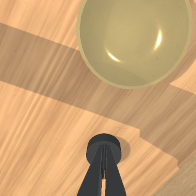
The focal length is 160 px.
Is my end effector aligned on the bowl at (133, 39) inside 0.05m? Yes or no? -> no
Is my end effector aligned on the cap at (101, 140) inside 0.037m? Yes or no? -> yes
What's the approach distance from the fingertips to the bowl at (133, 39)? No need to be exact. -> 5cm along the approach axis.
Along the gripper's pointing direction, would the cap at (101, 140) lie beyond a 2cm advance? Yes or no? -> yes
